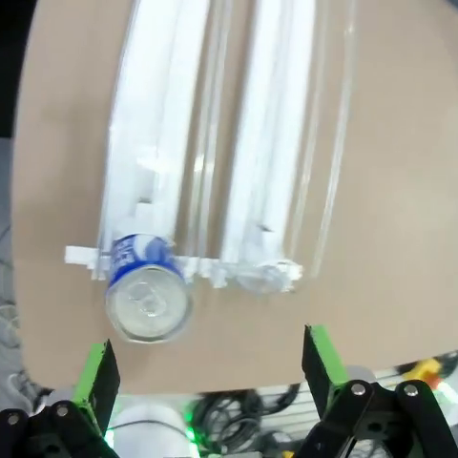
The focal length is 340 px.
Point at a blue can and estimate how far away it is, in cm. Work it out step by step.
Position in the image: (148, 293)
Opposite edges: (108, 288), (187, 288)
Size in the image = 187 - 108 = 79 px
True size ≈ 4.7 cm
Depth = focal length * true size / size in the image = 340 * 4.7 / 79 = 20.2 cm
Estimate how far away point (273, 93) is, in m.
0.320
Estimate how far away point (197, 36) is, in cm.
28.8
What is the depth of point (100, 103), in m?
0.290
